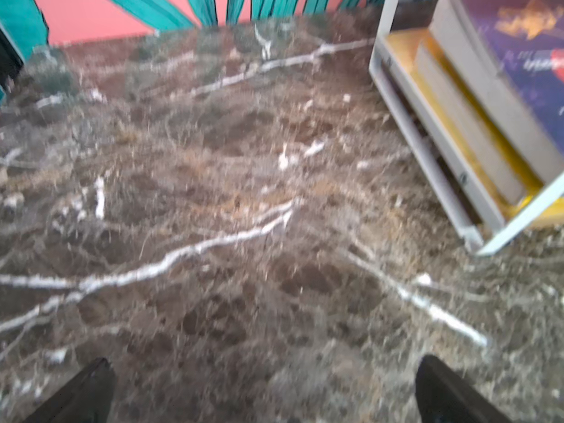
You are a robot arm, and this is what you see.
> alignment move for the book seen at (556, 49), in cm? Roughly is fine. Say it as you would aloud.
eighteen centimetres to the right and eight centimetres up
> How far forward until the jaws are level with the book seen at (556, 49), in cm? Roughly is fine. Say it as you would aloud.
fourteen centimetres
